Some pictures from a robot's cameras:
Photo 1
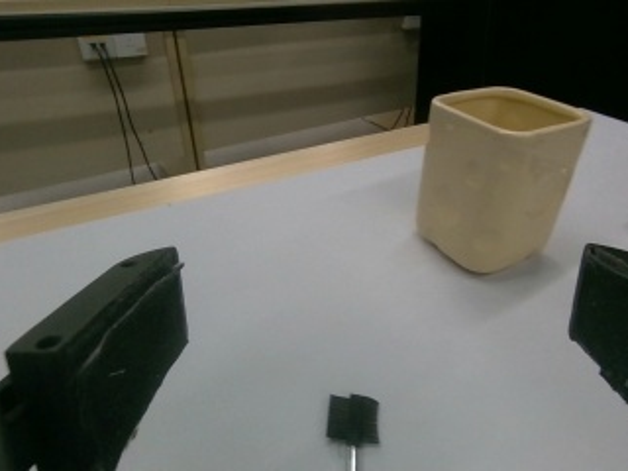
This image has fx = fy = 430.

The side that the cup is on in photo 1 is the right.
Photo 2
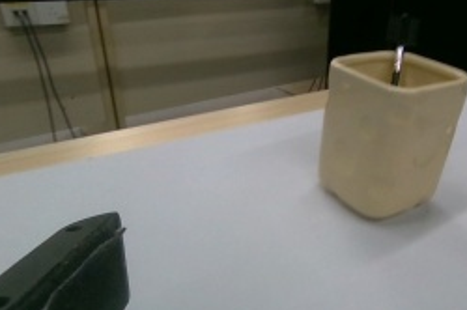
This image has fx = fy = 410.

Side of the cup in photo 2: right.
